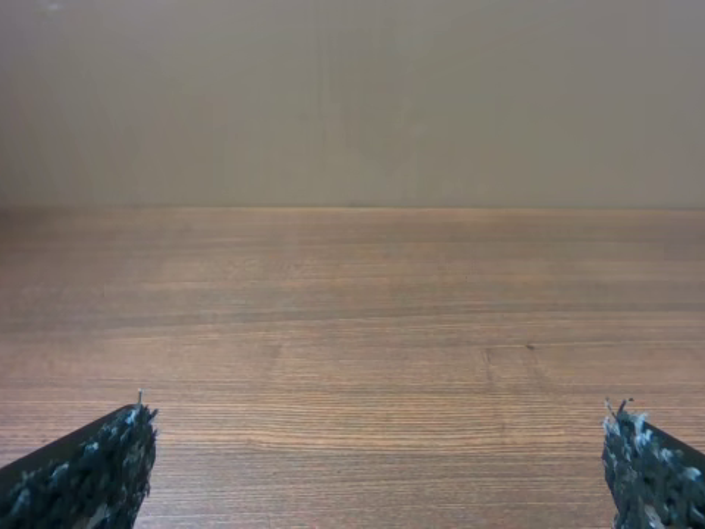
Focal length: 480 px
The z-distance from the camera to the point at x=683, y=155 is 22.1 in.
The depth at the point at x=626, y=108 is 21.2 in.
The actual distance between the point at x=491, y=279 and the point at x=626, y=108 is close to 11.3 in.
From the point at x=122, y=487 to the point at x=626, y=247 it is 21.4 in.
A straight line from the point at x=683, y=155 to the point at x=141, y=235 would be 26.1 in long.
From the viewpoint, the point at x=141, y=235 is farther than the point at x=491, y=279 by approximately 4.3 in.
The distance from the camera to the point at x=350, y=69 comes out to 21.6 in.
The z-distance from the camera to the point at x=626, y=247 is 19.9 in.
